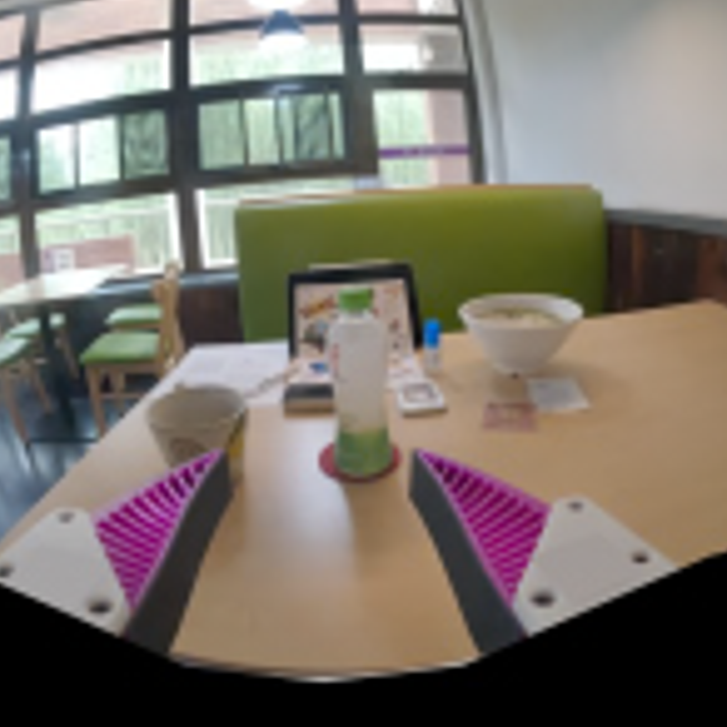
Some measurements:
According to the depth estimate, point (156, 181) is 3.1 meters from the camera.
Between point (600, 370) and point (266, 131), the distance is 3.3 meters.
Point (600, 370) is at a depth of 0.8 meters.
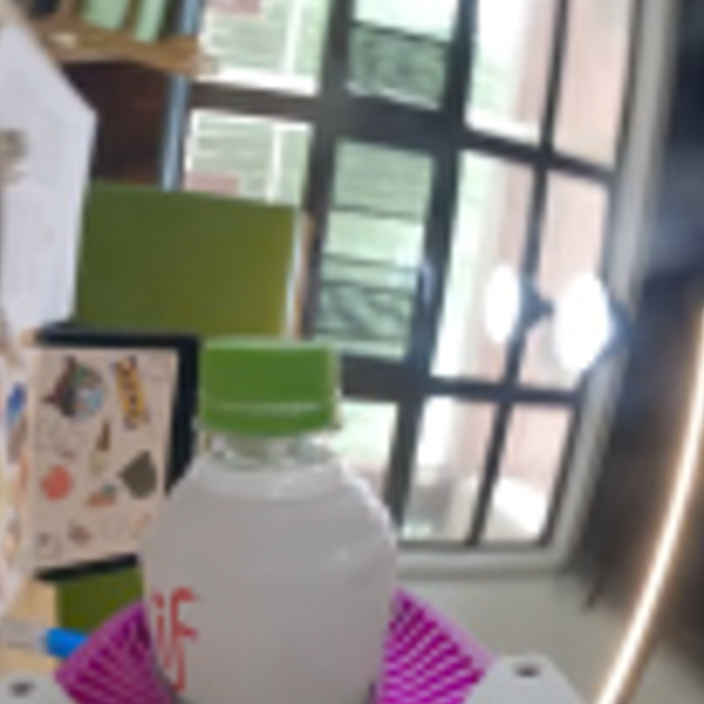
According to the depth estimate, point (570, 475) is 3.3 meters from the camera.
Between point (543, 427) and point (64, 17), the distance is 3.1 meters.
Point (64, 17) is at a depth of 1.4 meters.
